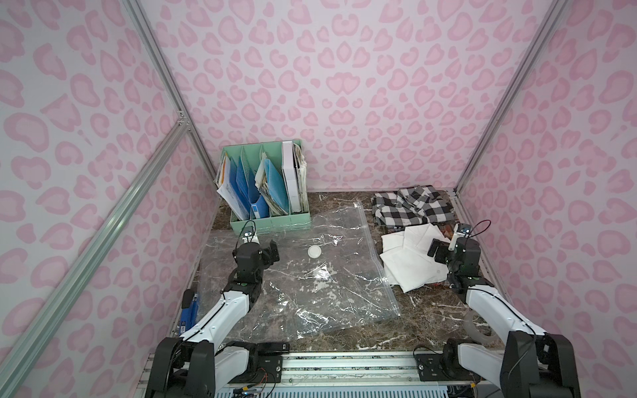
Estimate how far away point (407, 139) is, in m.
1.07
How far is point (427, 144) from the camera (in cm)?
108.0
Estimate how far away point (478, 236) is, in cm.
111.4
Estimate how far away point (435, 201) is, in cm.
113.3
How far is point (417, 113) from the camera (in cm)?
97.7
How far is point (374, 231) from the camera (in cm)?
107.9
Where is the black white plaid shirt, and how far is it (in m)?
(430, 202), 1.148 m
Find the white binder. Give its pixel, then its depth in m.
(289, 163), 0.965 m
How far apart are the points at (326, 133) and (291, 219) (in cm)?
38.9
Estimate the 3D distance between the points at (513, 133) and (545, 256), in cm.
45.2
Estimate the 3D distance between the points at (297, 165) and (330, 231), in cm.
32.0
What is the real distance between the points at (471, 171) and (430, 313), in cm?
68.5
